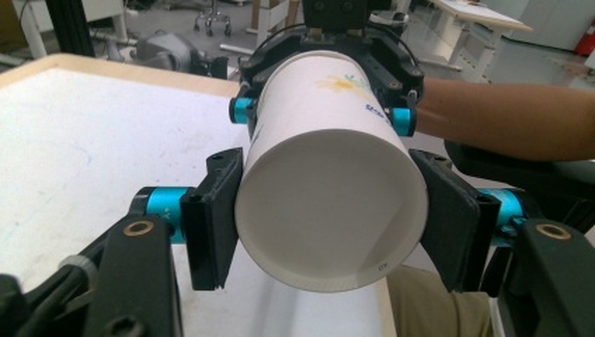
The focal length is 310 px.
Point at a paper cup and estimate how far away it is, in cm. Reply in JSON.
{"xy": [331, 201], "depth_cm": 8.4}
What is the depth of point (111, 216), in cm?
27.4
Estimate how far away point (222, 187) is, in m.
0.08
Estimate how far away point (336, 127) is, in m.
0.08
